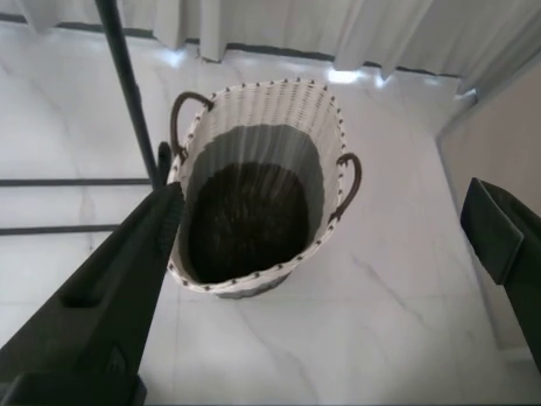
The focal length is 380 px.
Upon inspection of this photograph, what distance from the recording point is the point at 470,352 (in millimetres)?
1073

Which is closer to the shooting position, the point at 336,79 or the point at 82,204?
the point at 82,204

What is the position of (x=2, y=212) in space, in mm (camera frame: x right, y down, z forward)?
(-702, 26, 1033)

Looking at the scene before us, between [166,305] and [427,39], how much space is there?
1.255m

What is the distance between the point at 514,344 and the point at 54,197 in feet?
4.507

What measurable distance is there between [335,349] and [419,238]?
45.2 centimetres

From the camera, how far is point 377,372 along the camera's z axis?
1.016 metres

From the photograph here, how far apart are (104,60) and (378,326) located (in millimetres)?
1199

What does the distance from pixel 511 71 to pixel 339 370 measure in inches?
48.97

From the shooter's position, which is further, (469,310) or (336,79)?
(336,79)

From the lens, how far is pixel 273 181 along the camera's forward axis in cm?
108.7

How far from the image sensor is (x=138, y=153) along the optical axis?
115.6 centimetres

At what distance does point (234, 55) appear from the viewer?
1351mm

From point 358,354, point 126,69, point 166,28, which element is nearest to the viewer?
point 126,69

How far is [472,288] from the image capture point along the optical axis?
115.2 cm

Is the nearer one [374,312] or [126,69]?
[126,69]

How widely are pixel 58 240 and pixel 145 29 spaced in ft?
2.447

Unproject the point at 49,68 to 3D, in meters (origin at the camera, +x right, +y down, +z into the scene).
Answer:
(-0.691, -0.423, 1.219)

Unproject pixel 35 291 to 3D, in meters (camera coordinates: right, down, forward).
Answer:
(-0.583, 0.219, 0.974)

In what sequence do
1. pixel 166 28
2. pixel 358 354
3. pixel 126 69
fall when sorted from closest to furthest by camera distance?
pixel 126 69, pixel 358 354, pixel 166 28

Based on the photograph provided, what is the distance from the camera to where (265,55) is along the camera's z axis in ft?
4.509

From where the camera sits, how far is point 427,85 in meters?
1.482

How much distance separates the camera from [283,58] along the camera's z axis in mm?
1380
